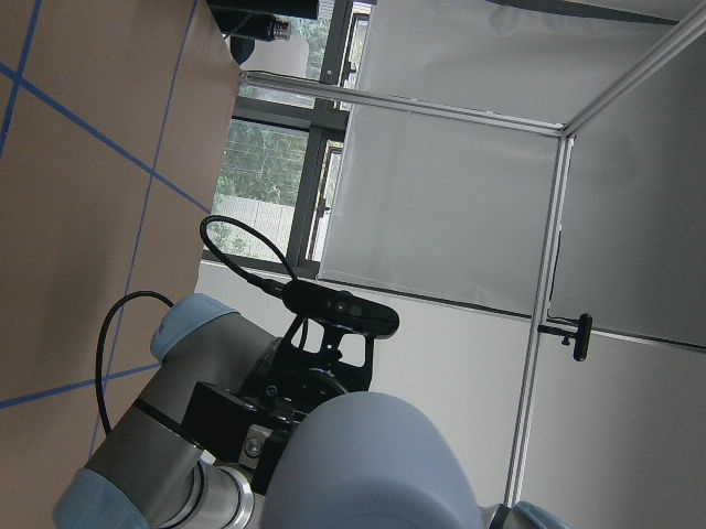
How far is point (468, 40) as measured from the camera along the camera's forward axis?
283.1cm

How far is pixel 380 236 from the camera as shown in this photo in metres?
2.670

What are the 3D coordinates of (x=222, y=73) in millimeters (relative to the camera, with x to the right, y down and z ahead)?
(-320, -474, 1253)

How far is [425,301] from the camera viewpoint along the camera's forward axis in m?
2.588

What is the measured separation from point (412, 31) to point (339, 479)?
3.014 meters

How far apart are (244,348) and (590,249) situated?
2.618m

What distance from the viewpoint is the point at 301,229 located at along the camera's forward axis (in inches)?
112.20

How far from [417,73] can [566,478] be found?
88.81 inches

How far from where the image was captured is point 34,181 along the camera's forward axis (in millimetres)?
653

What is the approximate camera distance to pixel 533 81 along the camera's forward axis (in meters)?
2.818

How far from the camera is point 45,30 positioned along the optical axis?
617 millimetres

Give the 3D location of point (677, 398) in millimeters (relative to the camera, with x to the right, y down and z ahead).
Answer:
(1642, 667, 2579)

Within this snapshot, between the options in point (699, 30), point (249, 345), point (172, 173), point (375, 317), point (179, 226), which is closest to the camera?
point (375, 317)

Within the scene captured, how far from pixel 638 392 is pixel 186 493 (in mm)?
2679

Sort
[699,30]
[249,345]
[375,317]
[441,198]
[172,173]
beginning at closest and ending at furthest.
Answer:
[375,317] < [249,345] < [699,30] < [172,173] < [441,198]

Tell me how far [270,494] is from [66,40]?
688 millimetres

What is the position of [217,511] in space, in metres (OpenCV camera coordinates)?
(-0.138, 0.251, 0.523)

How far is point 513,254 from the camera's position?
2.664 m

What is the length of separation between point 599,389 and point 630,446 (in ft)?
1.055

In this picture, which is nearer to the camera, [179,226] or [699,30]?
[699,30]

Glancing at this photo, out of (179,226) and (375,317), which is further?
(179,226)

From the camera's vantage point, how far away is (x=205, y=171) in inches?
50.09

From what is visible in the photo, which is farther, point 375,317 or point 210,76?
point 210,76
